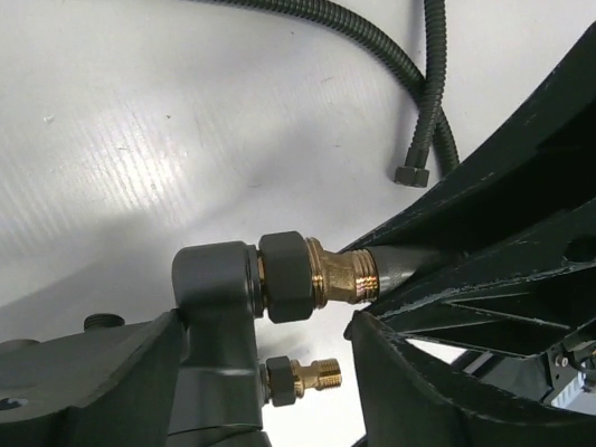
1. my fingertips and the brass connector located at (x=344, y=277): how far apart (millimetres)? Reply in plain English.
roughly 31 mm
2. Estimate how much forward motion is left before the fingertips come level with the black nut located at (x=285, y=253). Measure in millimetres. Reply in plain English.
The black nut located at (x=285, y=253) is 18 mm ahead.
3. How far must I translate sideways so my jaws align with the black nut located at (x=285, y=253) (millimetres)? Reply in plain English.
Roughly 6 mm to the right.
